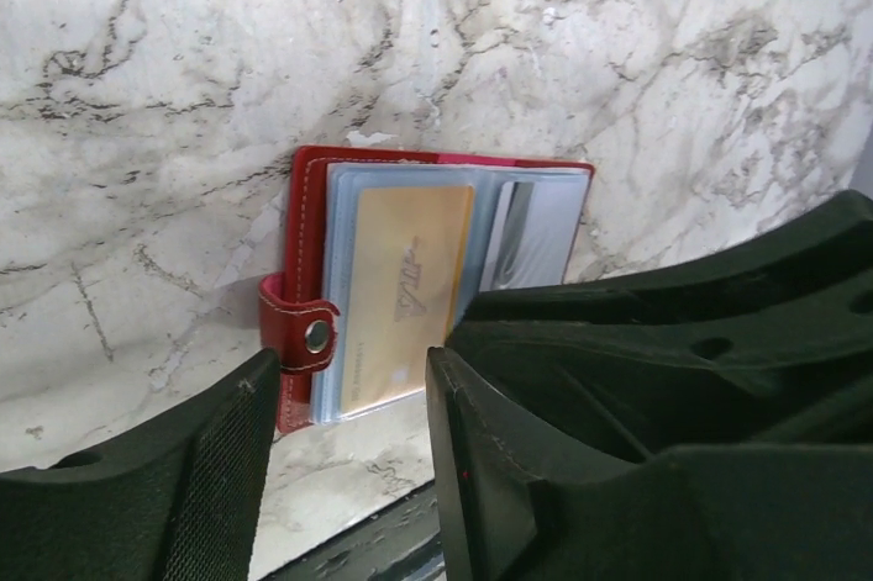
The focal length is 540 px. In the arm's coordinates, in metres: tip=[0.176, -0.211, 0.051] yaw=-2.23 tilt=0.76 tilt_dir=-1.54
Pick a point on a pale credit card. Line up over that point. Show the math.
Pale credit card: pixel (411, 220)
Going straight down, the gripper lands at: (329, 340)
Offset right in the picture ~ 0.048 m
Offset up in the picture ~ 0.023 m
Picture right, in the arm's axes = (cos(yaw), sin(yaw)) = (cos(-2.23), sin(-2.23)) = (-0.612, -0.790)
Picture up, in the arm's axes = (-sin(yaw), cos(yaw)) = (0.790, -0.612)
Move = offset right * picture right + offset up * picture up = 0.048 * (-0.612, -0.790) + 0.023 * (0.790, -0.612) = (-0.011, -0.052) m
New position = tip + move = (0.176, -0.211) + (-0.011, -0.052) = (0.165, -0.263) m
Distance to move = sqrt((-0.011)**2 + (-0.052)**2) = 0.053 m
Already lined up (within 0.02 m)? 0.053 >= 0.02, so no
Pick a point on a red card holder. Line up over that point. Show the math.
Red card holder: pixel (295, 312)
Going straight down, the gripper lands at: (329, 340)
Offset right in the picture ~ -0.010 m
Offset up in the picture ~ 0.011 m
Picture right, in the arm's axes = (cos(yaw), sin(yaw)) = (cos(-2.23), sin(-2.23)) = (-0.612, -0.790)
Picture up, in the arm's axes = (-sin(yaw), cos(yaw)) = (0.790, -0.612)
Move = offset right * picture right + offset up * picture up = -0.010 * (-0.612, -0.790) + 0.011 * (0.790, -0.612) = (0.015, 0.001) m
New position = tip + move = (0.176, -0.211) + (0.015, 0.001) = (0.191, -0.210) m
Distance to move = sqrt(0.015**2 + 0.001**2) = 0.015 m
Already lined up (within 0.02 m)? 0.015 < 0.02, so yes
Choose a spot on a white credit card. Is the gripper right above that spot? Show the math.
White credit card: pixel (538, 205)
Going straight down, the gripper lands at: (329, 340)
Offset right in the picture ~ 0.117 m
Offset up in the picture ~ 0.019 m
Picture right, in the arm's axes = (cos(yaw), sin(yaw)) = (cos(-2.23), sin(-2.23)) = (-0.612, -0.790)
Picture up, in the arm's axes = (-sin(yaw), cos(yaw)) = (0.790, -0.612)
Move = offset right * picture right + offset up * picture up = 0.117 * (-0.612, -0.790) + 0.019 * (0.790, -0.612) = (-0.057, -0.104) m
New position = tip + move = (0.176, -0.211) + (-0.057, -0.104) = (0.119, -0.315) m
Distance to move = sqrt((-0.057)**2 + (-0.104)**2) = 0.119 m
Lined up (within 0.02 m)? 0.119 >= 0.02, so no
